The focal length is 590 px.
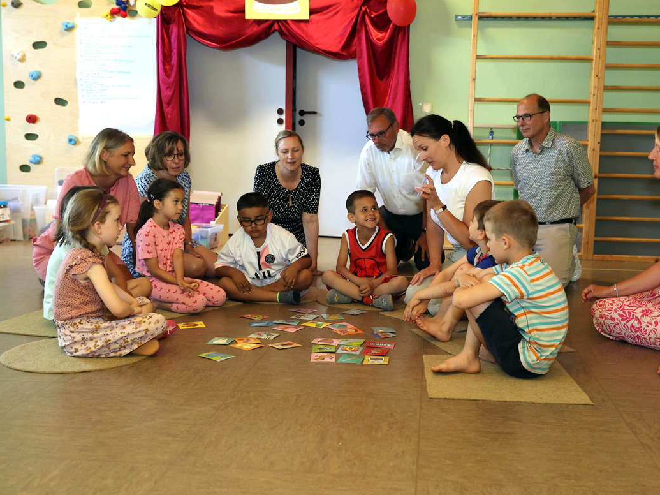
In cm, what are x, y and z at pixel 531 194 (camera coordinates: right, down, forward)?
(126, -33, 365)

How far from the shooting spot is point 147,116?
5688 mm

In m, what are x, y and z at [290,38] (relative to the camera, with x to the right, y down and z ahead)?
(-0.36, -1.93, 5.45)

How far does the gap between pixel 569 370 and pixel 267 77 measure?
4421mm

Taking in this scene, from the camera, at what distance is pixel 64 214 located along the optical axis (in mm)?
2341

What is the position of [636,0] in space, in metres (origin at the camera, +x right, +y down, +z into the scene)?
(2.62, -2.11, 4.95)

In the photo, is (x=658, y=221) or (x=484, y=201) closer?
(x=484, y=201)

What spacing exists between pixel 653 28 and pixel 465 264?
4006 millimetres

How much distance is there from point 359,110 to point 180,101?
5.63ft

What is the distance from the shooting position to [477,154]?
118 inches

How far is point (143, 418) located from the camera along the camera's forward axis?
68.0 inches

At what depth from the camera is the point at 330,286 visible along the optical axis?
3.26 meters

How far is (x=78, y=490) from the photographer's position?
4.43 feet

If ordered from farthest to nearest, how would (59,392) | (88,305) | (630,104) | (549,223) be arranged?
1. (630,104)
2. (549,223)
3. (88,305)
4. (59,392)

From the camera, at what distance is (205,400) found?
1854 mm

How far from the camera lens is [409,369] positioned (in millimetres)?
2158

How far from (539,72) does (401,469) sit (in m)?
4.59

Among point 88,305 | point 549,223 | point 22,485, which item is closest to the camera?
point 22,485

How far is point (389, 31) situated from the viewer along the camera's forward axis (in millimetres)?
5245

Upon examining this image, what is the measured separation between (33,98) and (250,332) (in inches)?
175

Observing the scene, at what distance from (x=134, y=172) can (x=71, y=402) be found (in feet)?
14.0

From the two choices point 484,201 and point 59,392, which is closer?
point 59,392

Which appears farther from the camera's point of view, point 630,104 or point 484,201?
point 630,104
